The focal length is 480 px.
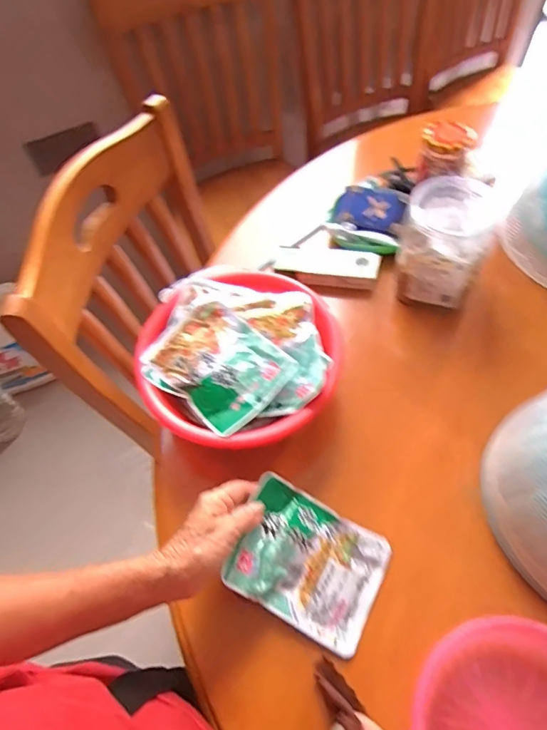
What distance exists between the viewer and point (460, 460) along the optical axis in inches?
20.82

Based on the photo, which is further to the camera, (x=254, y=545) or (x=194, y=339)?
(x=194, y=339)

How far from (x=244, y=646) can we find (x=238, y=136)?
130.3cm

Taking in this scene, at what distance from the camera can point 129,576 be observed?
0.38 meters

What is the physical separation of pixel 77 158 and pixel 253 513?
0.48 meters

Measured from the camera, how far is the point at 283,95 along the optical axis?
1.29m

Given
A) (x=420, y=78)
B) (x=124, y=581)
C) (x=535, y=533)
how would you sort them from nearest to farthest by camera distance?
(x=124, y=581)
(x=535, y=533)
(x=420, y=78)

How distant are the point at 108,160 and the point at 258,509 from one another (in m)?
0.49

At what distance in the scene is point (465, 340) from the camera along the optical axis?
2.043ft

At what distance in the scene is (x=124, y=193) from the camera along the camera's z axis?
0.68 metres

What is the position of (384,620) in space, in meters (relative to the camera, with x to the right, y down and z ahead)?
(0.105, 0.241, 0.452)

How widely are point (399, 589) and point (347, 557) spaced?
0.190 ft

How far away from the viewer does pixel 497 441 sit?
0.52 metres

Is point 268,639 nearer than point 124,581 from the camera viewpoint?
No

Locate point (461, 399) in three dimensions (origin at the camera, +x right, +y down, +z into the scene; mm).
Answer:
(227, 42, 576)

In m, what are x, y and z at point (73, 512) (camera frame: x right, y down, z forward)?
(-0.624, 0.458, 1.489)

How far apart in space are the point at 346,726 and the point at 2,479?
1368 millimetres

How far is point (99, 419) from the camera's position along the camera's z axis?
1528 mm

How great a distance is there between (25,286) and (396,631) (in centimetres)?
51.6

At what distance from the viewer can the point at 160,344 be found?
55.5cm

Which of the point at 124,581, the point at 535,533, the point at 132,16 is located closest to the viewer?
the point at 124,581

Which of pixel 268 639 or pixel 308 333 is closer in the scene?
pixel 268 639

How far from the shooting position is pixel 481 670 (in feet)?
1.40
